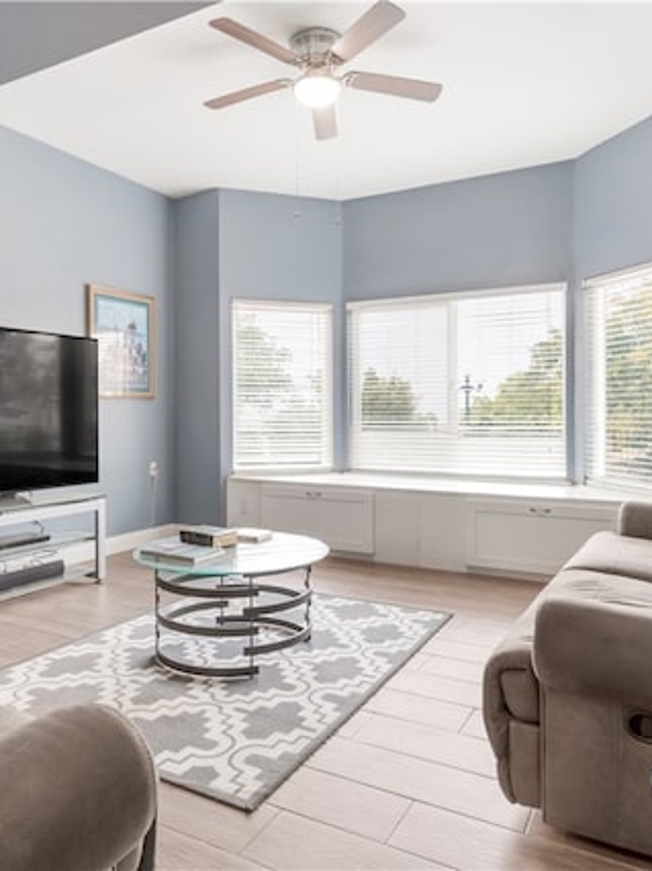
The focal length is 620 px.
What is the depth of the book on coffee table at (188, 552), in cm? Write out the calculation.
Opposite edges: (140, 547), (219, 557)
Real span ~ 36.0 cm
Span in the image = sqrt((219 - 140)**2 + (557 - 547)**2) = 80 px
Distance = focal length * real span / span in the image = 620 * 36.0 / 80 = 279.0 cm
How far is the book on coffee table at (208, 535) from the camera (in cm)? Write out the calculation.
Opposite edges: (178, 534), (238, 539)
Real span ~ 28.4 cm
Span in the image = sqrt((238 - 178)**2 + (539 - 534)**2) = 60 px
Distance = focal length * real span / span in the image = 620 * 28.4 / 60 = 293.5 cm
